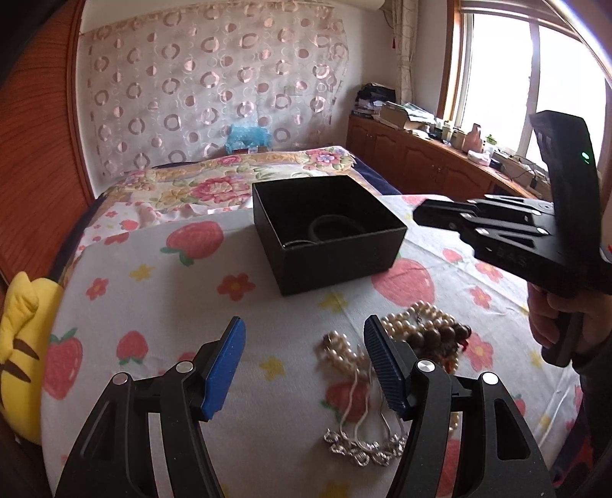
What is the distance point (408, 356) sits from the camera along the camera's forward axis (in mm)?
82

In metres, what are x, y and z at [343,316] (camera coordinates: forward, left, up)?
(0.203, -0.034, -0.050)

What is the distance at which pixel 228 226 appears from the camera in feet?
0.956

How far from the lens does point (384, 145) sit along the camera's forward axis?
1.685 metres

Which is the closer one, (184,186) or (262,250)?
(262,250)

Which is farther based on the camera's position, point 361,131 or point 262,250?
point 361,131

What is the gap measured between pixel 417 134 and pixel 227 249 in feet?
5.588

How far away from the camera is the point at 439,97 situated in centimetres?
137.6

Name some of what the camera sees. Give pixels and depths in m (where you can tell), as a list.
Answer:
- floral bedspread (230, 184): 1.025 m
- black open box (329, 234)
- yellow plush toy (19, 345)
- silver chain (363, 448)

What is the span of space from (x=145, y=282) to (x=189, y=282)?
55 mm

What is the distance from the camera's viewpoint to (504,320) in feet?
0.657

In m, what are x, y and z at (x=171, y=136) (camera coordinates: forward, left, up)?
(1.517, 1.112, 1.029)

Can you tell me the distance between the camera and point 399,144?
154.2cm

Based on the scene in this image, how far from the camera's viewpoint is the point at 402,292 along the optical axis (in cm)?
22.9

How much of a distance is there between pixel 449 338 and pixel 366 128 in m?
2.126

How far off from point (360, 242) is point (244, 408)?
0.162 metres

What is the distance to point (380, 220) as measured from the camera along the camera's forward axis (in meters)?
0.249

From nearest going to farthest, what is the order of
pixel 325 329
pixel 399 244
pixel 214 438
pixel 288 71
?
pixel 214 438 < pixel 325 329 < pixel 399 244 < pixel 288 71
